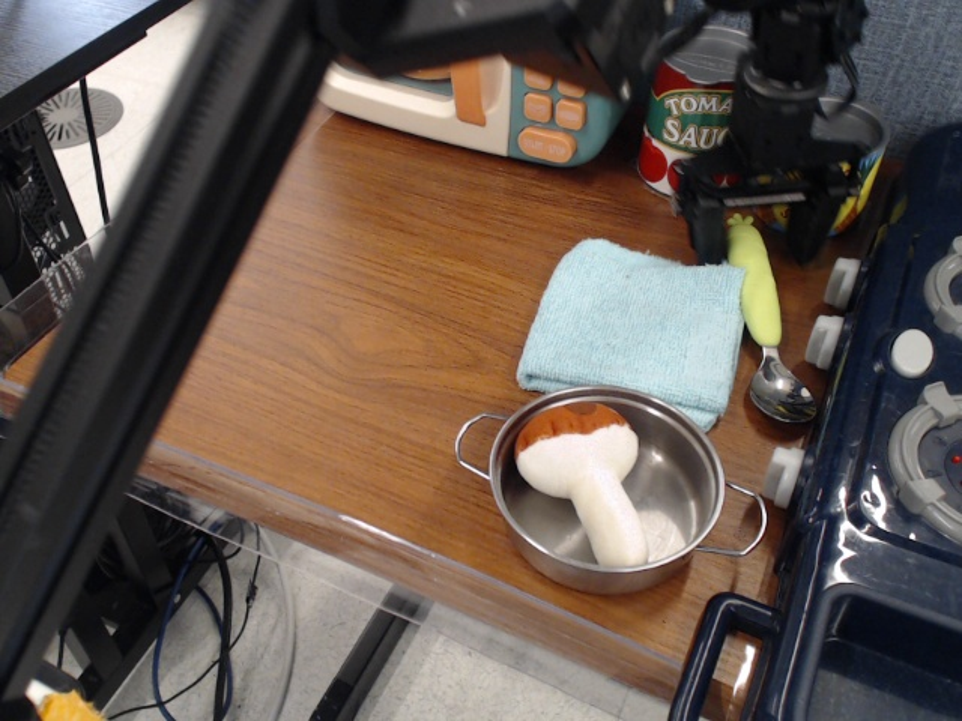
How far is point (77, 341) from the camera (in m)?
0.18
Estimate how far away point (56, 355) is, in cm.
18.7
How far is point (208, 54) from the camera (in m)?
0.18
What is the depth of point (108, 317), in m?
0.18
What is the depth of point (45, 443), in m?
0.18
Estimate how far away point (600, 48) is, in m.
0.20
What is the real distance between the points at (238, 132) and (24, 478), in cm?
8.2
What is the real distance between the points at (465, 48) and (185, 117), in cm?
5.8
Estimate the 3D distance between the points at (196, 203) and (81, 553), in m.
0.08
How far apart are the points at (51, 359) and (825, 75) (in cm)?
39.1
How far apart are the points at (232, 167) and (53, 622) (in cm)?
10.6
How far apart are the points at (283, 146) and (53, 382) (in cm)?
6.7
